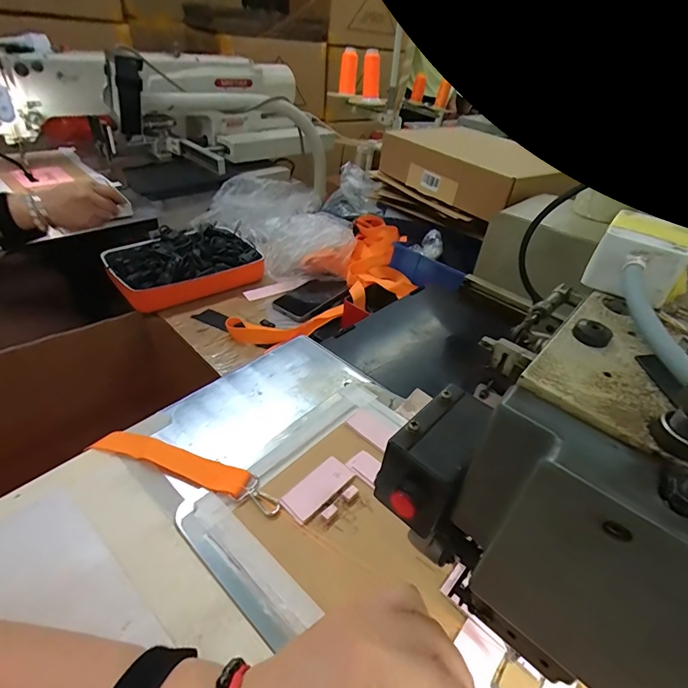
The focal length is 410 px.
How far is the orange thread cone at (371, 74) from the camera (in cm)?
112.8
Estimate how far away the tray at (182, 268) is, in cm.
79.5
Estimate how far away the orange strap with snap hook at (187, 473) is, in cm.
38.7
